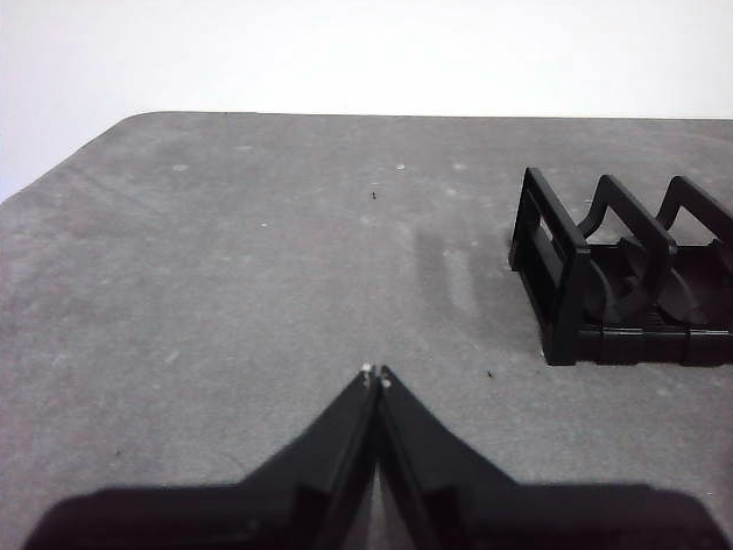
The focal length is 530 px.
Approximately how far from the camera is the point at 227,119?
715mm

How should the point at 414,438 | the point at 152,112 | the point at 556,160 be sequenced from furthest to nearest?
the point at 152,112 > the point at 556,160 > the point at 414,438

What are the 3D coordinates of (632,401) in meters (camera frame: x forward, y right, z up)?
(0.286, 0.144, -0.069)

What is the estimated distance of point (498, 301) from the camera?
36.4 cm

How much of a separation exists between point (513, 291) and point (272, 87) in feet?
1.658

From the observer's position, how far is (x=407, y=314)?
34.9 cm

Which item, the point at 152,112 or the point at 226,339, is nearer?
the point at 226,339

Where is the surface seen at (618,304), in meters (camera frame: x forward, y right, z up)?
(0.310, 0.148, -0.018)

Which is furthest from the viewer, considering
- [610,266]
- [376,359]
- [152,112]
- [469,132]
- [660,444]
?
[152,112]

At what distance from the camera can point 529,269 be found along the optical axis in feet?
1.215

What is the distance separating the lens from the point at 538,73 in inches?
28.48

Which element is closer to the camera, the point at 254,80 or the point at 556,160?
the point at 556,160

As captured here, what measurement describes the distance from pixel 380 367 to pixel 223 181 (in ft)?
1.029

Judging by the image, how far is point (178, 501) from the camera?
5.6cm

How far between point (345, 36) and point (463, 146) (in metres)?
0.222

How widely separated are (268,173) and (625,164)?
39.3 centimetres

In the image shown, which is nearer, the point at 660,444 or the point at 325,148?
the point at 660,444

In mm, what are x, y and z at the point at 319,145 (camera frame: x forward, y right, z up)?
(635, -56, 156)

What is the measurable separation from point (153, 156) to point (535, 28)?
0.505m

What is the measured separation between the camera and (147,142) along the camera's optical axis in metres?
0.635

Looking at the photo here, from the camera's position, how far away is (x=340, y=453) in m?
0.088

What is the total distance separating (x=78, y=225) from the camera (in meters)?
0.452

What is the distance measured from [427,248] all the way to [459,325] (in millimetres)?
100
